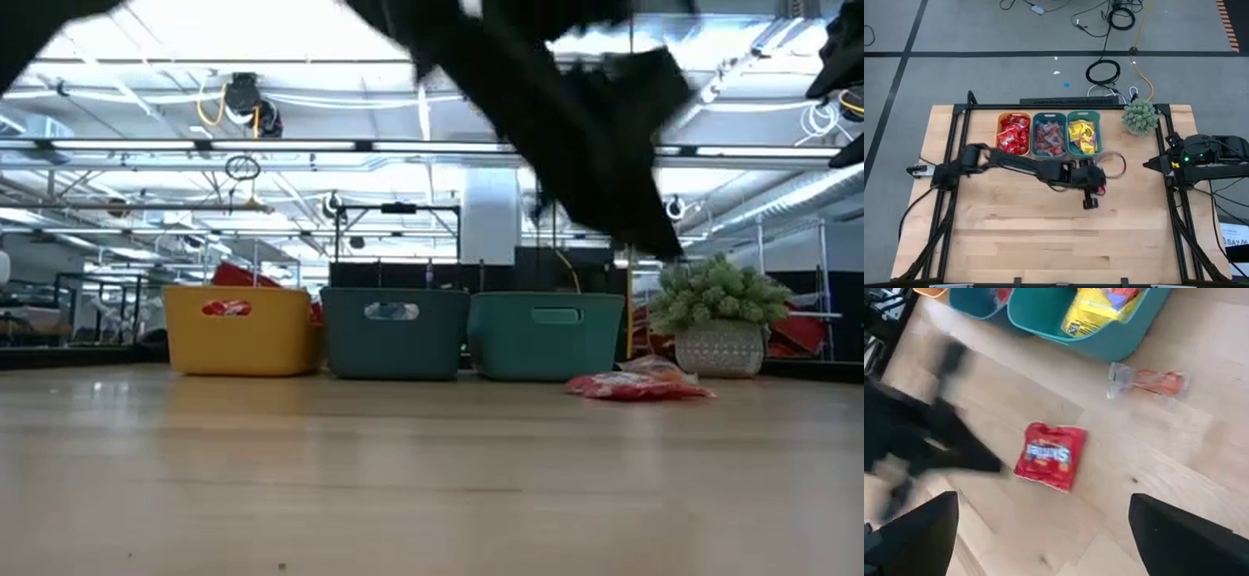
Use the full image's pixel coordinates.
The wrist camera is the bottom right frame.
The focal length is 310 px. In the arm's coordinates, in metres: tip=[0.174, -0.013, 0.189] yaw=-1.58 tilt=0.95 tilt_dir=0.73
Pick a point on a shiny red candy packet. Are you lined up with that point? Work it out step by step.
Shiny red candy packet: at (1050, 456)
Spot straight below the gripper: (1197, 522)
Offset right in the image ≈ -0.137 m
Offset up in the image ≈ 0.077 m
Image right, in the arm's axes = (cos(yaw), sin(yaw)) = (cos(-1.58), sin(-1.58)) = (-0.009, -1.000)
Image up, in the arm's axes = (-sin(yaw), cos(yaw)) = (1.000, -0.009)
Move = offset right * image right + offset up * image up = -0.137 * (-0.009, -1.000) + 0.077 * (1.000, -0.009) = (0.078, 0.136) m
Goal = tip + move = (0.174, -0.013) + (0.078, 0.136) = (0.252, 0.123) m
Distance to move = sqrt(0.078^2 + 0.136^2) = 0.157 m
Lined up (within 0.02 m)? 0.157 >= 0.02, so no
